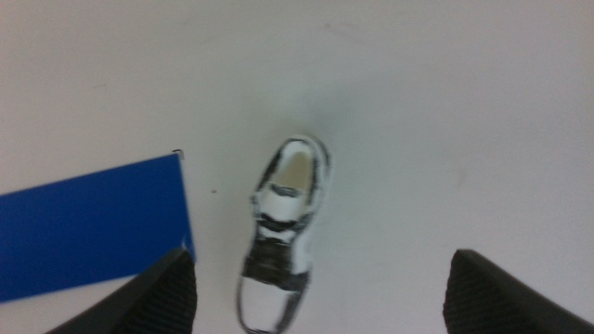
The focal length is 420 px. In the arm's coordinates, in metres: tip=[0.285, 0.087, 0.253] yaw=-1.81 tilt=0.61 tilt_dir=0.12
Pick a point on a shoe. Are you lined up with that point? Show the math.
Shoe: at (283, 227)
Spot straight below the gripper: (373, 263)
Gap right in the image ≈ -0.060 m
Gap up in the image ≈ 0.027 m
Image right, in the arm's axes = (cos(yaw), sin(yaw)) = (cos(-1.81), sin(-1.81)) = (-0.237, -0.972)
Image up, in the arm's axes = (-sin(yaw), cos(yaw)) = (0.972, -0.237)
Move = gap right × image right + gap up × image up = -0.060 × (-0.237, -0.972) + 0.027 × (0.972, -0.237) = (0.040, 0.052) m
Goal = tip + move = (0.285, 0.087) + (0.040, 0.052) = (0.325, 0.139) m
Distance to move = √(0.040² + 0.052²) = 0.066 m
Lined up (within 0.02 m)? 0.066 ≥ 0.02, so no
